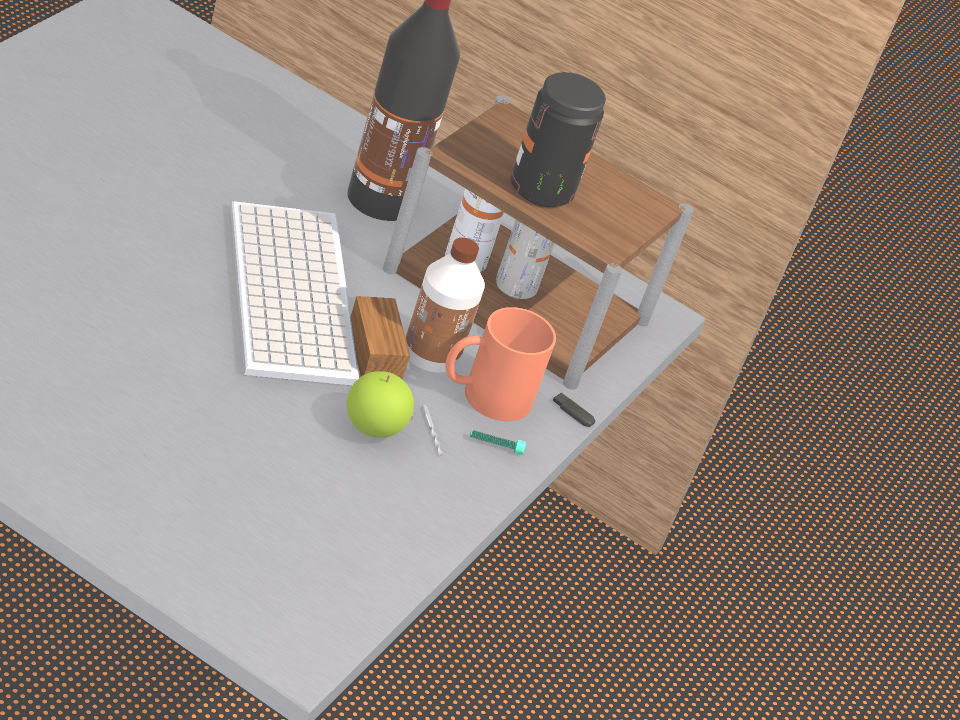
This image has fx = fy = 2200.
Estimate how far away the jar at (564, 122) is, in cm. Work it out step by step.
True size ≈ 15.5 cm
Edge pixels: (537, 204), (580, 75)
Size in pixels = √((580 - 537)² + (204 - 75)²) = 136 px
Distance = focal length × true size / size in pixels = 2200 × 15.5 / 136 = 250.7 cm
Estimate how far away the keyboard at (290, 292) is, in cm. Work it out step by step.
True size ≈ 13.4 cm
Edge pixels: (238, 297), (346, 288)
Size in pixels = √((346 - 238)² + (297 - 288)²) = 108 px
Distance = focal length × true size / size in pixels = 2200 × 13.4 / 108 = 273.0 cm
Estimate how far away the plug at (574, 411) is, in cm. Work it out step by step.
True size ≈ 5.6 cm
Edge pixels: (555, 396), (592, 424)
Size in pixels = √((592 - 555)² + (424 - 396)²) = 46 px
Distance = focal length × true size / size in pixels = 2200 × 5.6 / 46 = 267.8 cm
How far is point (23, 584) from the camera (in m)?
2.980
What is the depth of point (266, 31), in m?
3.268
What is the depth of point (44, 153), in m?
2.672
